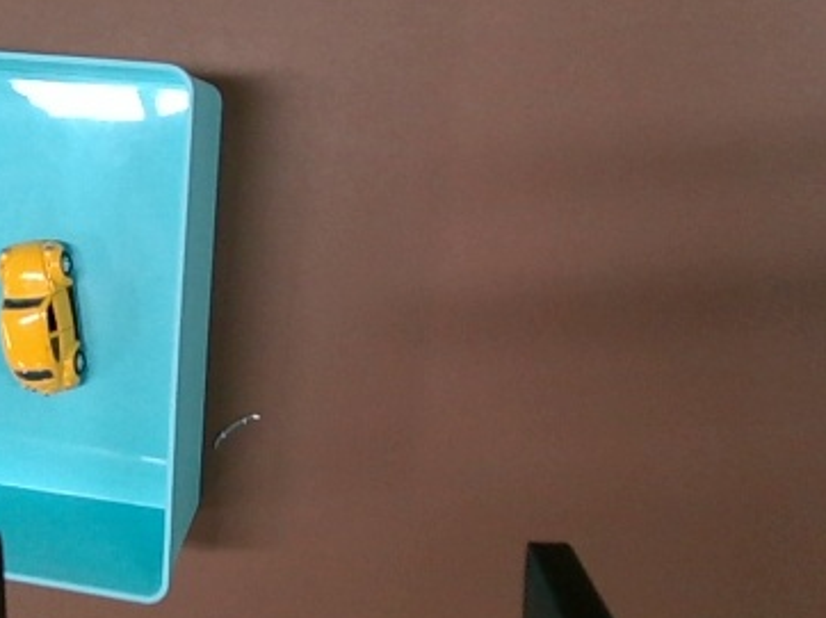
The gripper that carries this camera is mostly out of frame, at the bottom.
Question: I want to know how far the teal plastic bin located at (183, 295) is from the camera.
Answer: 52.1 centimeters.

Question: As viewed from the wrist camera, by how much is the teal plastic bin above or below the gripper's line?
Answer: Target offset 0.9 centimeters up.

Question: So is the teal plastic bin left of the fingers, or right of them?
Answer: Confirmed: left.

